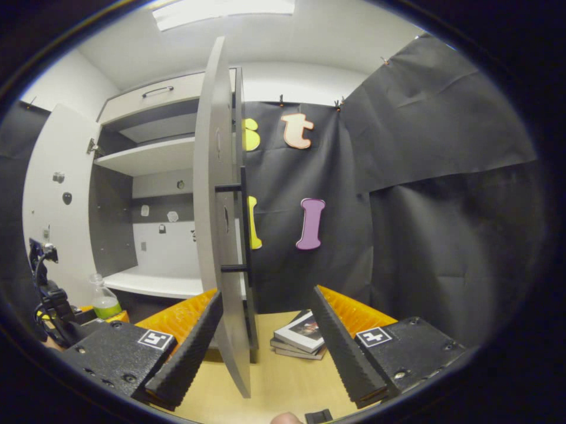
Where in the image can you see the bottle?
(105, 298)

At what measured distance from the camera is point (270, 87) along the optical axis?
1030mm

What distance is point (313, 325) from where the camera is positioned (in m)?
0.554

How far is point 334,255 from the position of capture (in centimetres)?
95.9

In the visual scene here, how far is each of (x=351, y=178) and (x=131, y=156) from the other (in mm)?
995

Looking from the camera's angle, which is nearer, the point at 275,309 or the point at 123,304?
the point at 123,304

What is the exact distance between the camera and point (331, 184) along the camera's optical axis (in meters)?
0.987

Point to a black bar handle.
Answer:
(244, 226)

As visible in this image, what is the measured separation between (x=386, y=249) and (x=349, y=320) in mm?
807

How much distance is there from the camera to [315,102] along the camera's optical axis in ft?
3.464

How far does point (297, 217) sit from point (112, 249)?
84.3 cm

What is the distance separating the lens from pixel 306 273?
37.17 inches

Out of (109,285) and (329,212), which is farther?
(329,212)

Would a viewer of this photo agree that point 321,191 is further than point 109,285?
Yes

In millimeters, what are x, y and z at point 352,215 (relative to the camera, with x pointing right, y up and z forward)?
(372, -22, 960)

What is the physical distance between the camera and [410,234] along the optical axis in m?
0.601

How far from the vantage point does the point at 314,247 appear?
953 millimetres

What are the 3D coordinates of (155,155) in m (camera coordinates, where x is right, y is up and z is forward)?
(-0.374, 0.198, 0.446)

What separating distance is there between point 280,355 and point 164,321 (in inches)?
25.79
